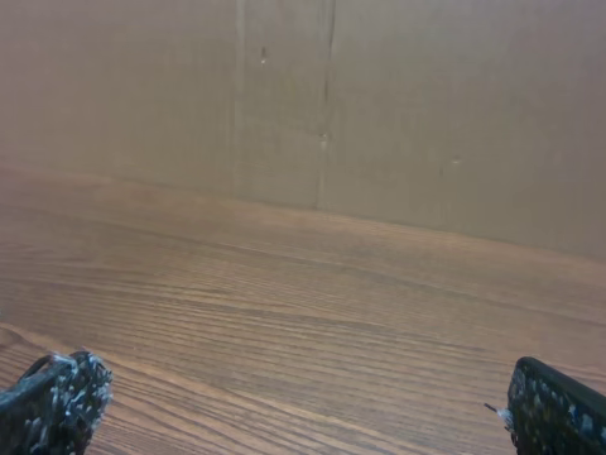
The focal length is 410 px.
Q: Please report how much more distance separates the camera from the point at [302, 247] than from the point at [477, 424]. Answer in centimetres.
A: 23.9 centimetres
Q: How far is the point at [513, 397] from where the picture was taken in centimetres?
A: 9.3 centimetres
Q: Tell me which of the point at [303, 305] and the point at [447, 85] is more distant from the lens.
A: the point at [447, 85]
